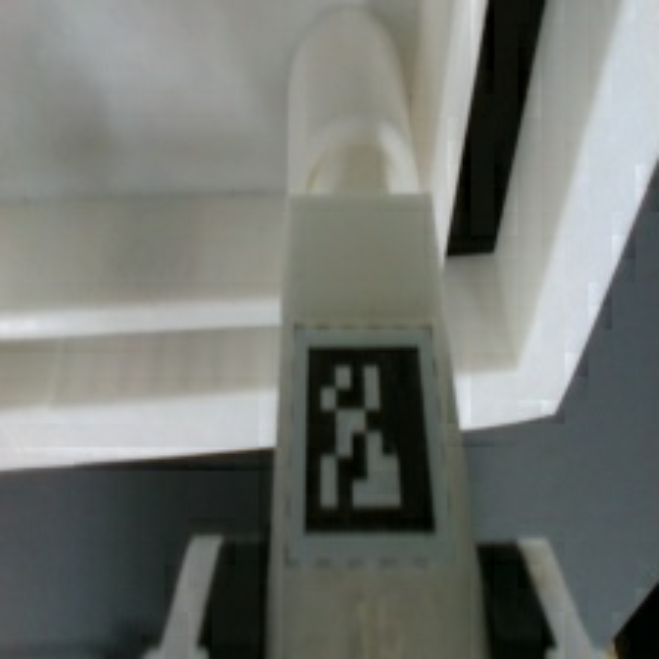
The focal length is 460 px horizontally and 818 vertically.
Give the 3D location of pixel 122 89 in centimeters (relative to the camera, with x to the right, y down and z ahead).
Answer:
(-6.1, -3.8, 13.4)

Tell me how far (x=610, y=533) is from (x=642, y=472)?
43 millimetres

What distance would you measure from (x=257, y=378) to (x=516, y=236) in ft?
0.287

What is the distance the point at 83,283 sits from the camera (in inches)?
5.55

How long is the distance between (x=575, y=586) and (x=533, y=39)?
26.2 cm

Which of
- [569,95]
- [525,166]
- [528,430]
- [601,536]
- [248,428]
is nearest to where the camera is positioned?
[569,95]

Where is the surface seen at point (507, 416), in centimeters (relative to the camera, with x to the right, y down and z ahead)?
(6.3, 1.9, 16.9)

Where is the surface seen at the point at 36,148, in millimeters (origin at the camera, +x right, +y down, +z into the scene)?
(-89, -30, 140)

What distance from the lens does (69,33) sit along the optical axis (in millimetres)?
125

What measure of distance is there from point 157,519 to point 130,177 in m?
0.139

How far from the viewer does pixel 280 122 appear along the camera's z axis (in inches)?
5.56

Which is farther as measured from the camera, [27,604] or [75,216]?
[27,604]

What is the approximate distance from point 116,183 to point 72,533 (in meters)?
0.158

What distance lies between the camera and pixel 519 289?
148 millimetres

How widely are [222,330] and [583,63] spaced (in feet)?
0.369

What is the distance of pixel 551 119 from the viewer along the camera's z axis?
0.122 m

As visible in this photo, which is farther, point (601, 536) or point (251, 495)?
point (601, 536)

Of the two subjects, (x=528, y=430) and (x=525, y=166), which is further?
(x=528, y=430)

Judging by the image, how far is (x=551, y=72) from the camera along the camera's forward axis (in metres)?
0.119

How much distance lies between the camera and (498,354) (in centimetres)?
15.4

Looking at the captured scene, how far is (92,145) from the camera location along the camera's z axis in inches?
5.56

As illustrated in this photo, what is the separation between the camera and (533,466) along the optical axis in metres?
0.244

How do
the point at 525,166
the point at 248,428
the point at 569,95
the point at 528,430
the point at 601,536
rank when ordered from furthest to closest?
the point at 601,536 > the point at 528,430 > the point at 248,428 > the point at 525,166 > the point at 569,95
